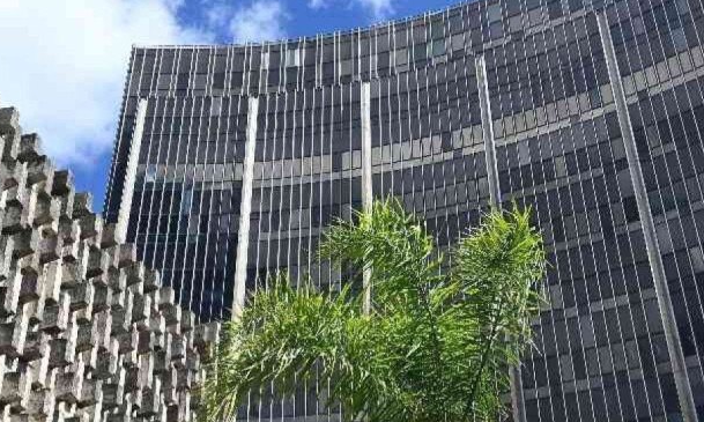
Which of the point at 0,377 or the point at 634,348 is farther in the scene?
the point at 634,348

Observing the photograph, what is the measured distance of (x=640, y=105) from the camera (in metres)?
66.5

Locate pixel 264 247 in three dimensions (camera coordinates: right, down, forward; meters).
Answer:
(-6.66, 2.82, 72.13)

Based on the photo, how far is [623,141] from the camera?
2593 inches

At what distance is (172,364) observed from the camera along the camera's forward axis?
36.3 meters

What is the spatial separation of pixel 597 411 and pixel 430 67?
105 feet

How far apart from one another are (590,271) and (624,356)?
21.2 ft

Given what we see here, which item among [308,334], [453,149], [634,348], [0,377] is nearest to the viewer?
[308,334]

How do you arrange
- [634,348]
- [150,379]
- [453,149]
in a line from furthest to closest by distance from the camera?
[453,149]
[634,348]
[150,379]

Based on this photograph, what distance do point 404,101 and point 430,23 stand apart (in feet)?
25.8

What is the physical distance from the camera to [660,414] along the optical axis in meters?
55.7

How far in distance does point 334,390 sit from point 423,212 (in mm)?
52740

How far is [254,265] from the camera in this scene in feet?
234

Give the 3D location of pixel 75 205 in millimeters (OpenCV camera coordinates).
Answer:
(-8921, -186, 30602)

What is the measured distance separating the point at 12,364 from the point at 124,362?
7.24m

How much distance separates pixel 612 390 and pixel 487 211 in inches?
614

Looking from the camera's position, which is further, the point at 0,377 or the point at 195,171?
the point at 195,171

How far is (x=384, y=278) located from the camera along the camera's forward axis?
772 inches

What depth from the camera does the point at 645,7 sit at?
231ft

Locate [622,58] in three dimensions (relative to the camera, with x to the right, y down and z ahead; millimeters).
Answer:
(18945, -10623, 69250)

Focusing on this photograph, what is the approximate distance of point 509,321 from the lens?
1873cm

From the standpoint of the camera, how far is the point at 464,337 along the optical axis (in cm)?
1855

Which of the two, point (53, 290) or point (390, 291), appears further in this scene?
point (53, 290)
